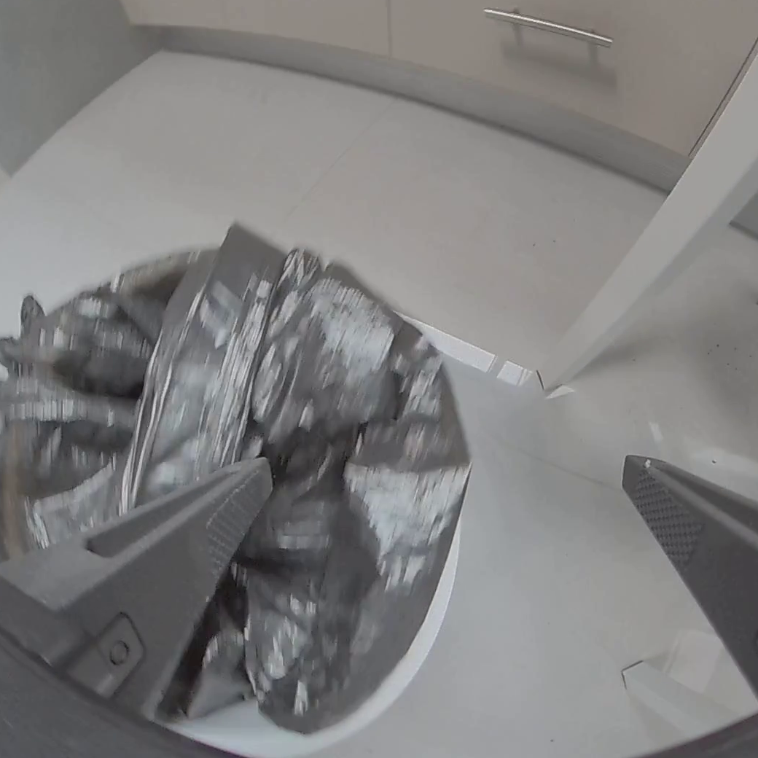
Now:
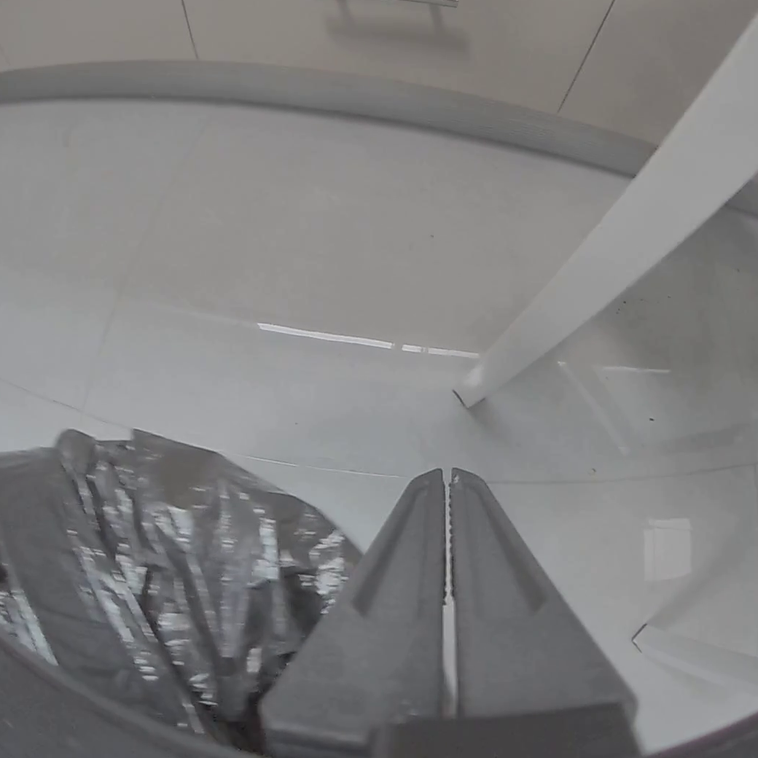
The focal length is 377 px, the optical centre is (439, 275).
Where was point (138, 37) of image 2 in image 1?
[346, 28]
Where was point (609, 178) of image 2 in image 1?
[732, 232]
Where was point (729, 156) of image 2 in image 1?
[746, 139]
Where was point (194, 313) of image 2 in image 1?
[343, 249]
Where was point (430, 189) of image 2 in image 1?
[562, 203]
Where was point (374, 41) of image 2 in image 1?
[538, 67]
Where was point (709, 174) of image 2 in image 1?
[735, 153]
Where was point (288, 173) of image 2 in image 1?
[446, 164]
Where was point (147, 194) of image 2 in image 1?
[326, 153]
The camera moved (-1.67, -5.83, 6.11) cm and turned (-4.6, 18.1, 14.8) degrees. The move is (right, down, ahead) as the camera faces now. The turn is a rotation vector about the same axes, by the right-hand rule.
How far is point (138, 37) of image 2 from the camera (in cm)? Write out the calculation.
In image 1: (346, 28)
Lens distortion: too large to triangulate
Depth by eye ≈ 34.2 cm
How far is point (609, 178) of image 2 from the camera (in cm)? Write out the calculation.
In image 1: (732, 232)
Lens distortion: too large to triangulate
Depth by eye ≈ 57.6 cm
